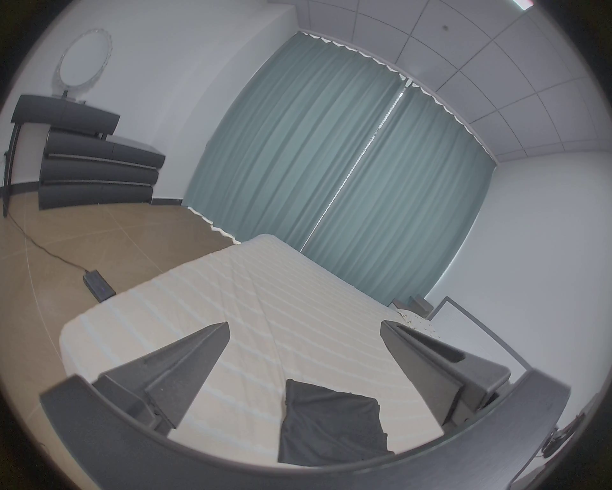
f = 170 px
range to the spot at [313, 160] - 1.582 meters
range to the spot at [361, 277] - 1.789 meters
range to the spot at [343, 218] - 1.676 meters
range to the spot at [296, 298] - 0.765 meters
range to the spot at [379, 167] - 1.528 meters
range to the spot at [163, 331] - 0.274 meters
